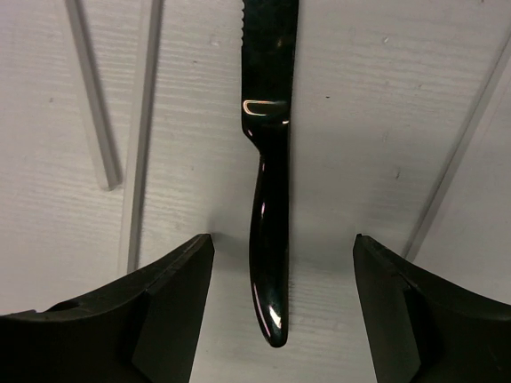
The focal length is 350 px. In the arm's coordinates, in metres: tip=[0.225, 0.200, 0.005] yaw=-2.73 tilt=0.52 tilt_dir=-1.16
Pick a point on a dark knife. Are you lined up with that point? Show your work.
Dark knife: at (271, 2)
Where the gripper would land: (281, 243)
Error right in the image ~ -0.002 m
Error up in the image ~ 0.091 m
Image right, in the arm's axes = (cos(yaw), sin(yaw)) = (cos(-2.73), sin(-2.73)) = (-0.916, -0.400)
Image up, in the arm's axes = (-sin(yaw), cos(yaw)) = (0.400, -0.916)
Move = error right * image right + error up * image up = -0.002 * (-0.916, -0.400) + 0.091 * (0.400, -0.916) = (0.038, -0.083) m
New position = tip + move = (0.225, 0.200) + (0.038, -0.083) = (0.263, 0.117) m
Length of the move = sqrt(0.038**2 + (-0.083)**2) = 0.091 m
Lined up (within 0.02 m)? 0.091 >= 0.02, so no
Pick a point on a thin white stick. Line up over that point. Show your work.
Thin white stick: at (85, 71)
Where the gripper would land: (281, 243)
Error right in the image ~ -0.071 m
Error up in the image ~ 0.070 m
Image right, in the arm's axes = (cos(yaw), sin(yaw)) = (cos(-2.73), sin(-2.73)) = (-0.916, -0.400)
Image up, in the arm's axes = (-sin(yaw), cos(yaw)) = (0.400, -0.916)
Move = error right * image right + error up * image up = -0.071 * (-0.916, -0.400) + 0.070 * (0.400, -0.916) = (0.093, -0.036) m
New position = tip + move = (0.225, 0.200) + (0.093, -0.036) = (0.318, 0.164) m
Length of the move = sqrt(0.093**2 + (-0.036)**2) = 0.100 m
Lined up before the move (within 0.02 m)? 0.100 >= 0.02, so no
